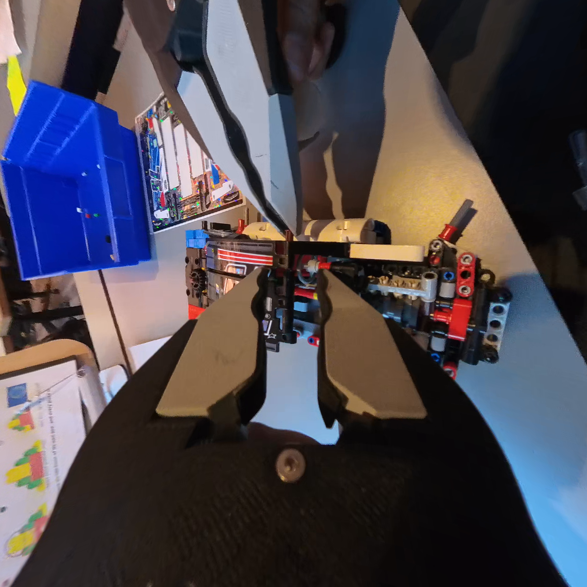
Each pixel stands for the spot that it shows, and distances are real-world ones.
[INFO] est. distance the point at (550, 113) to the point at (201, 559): 9.5 in
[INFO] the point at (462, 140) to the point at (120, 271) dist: 20.1 in
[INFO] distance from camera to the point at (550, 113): 5.6 in
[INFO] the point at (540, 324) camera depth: 5.4 in
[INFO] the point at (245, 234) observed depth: 7.4 in
